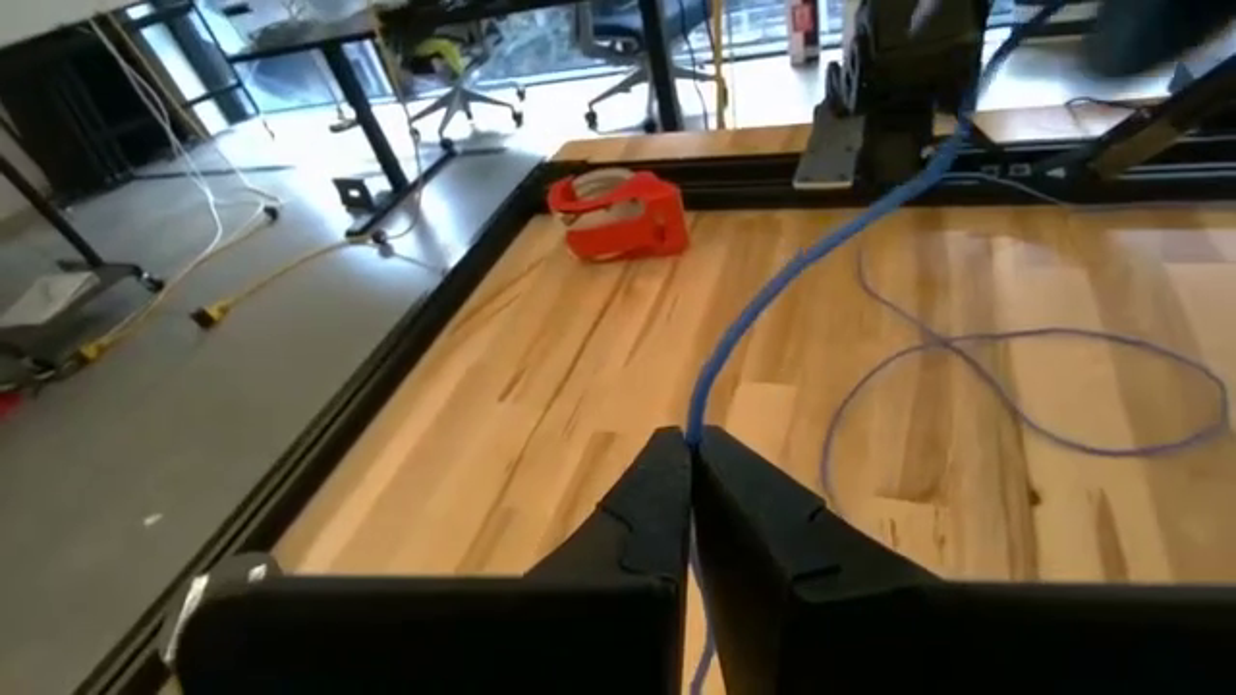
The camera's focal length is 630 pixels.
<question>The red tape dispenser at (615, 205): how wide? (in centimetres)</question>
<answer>roughly 10.8 cm</answer>
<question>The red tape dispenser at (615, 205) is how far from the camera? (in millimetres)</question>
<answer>roughly 544 mm</answer>
